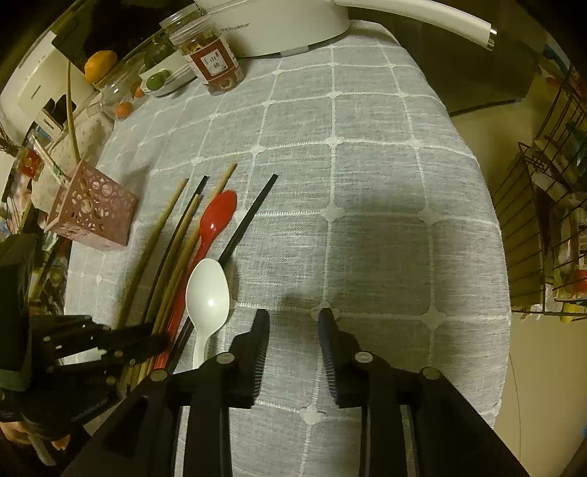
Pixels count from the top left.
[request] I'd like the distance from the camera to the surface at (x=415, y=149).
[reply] It's 0.151 metres away.
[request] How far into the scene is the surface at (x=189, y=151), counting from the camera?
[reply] The camera is 0.217 metres from the surface at (x=189, y=151).
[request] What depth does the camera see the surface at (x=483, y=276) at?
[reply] Close to 0.116 metres.
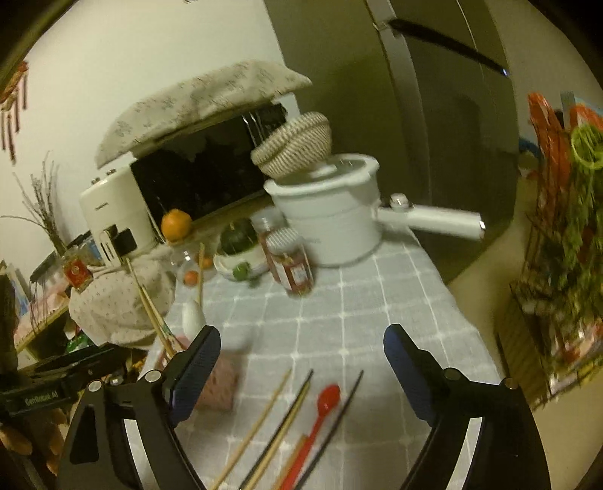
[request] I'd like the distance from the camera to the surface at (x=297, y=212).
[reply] It's 0.401 metres away.
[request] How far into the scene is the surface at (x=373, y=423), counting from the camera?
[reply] The camera is 0.215 metres from the surface at (x=373, y=423).
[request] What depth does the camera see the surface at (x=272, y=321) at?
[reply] Close to 0.397 metres.
